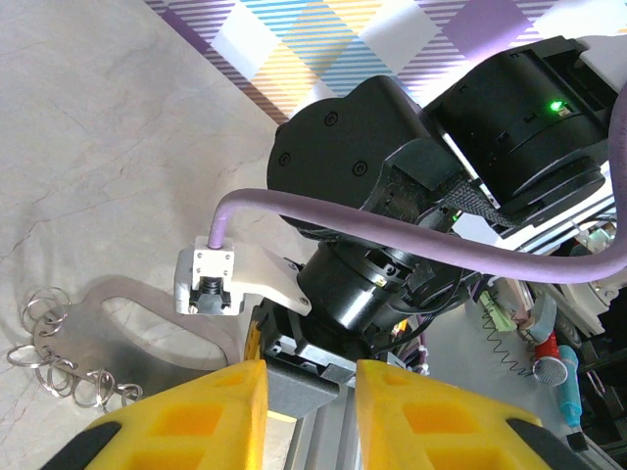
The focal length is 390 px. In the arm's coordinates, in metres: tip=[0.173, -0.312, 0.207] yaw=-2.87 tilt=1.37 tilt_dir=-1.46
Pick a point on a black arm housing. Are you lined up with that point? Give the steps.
Black arm housing: pixel (529, 128)
Where the gripper would land if lowered straight down: below the picture
Error right in the picture ≈ 0.070 m
Error up in the picture ≈ 0.113 m
Picture right, in the arm's axes = (cos(yaw), sin(yaw)) = (cos(-2.87), sin(-2.87)) = (-0.963, -0.268)
Picture up, in the arm's axes = (-sin(yaw), cos(yaw)) = (0.268, -0.963)
Move = error right · picture right + error up · picture up = 0.070 · (-0.963, -0.268) + 0.113 · (0.268, -0.963) = (-0.037, -0.128) m
Target = tip + move = (0.173, -0.312) + (-0.037, -0.128) = (0.136, -0.440) m
Length of the move = √((-0.037)² + (-0.128)²) = 0.133 m
Lined up (within 0.02 m)? 0.133 ≥ 0.02, so no
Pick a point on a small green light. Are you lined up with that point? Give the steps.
Small green light: pixel (555, 104)
Where the gripper would land if lowered straight down: below the picture
Error right in the picture ≈ 0.073 m
Error up in the picture ≈ 0.121 m
Picture right, in the arm's axes = (cos(yaw), sin(yaw)) = (cos(-2.87), sin(-2.87)) = (-0.963, -0.268)
Picture up, in the arm's axes = (-sin(yaw), cos(yaw)) = (0.268, -0.963)
Move = error right · picture right + error up · picture up = 0.073 · (-0.963, -0.268) + 0.121 · (0.268, -0.963) = (-0.038, -0.136) m
Target = tip + move = (0.173, -0.312) + (-0.038, -0.136) = (0.135, -0.448) m
Length of the move = √((-0.038)² + (-0.136)²) = 0.141 m
Lined up (within 0.02 m)? 0.141 ≥ 0.02, so no
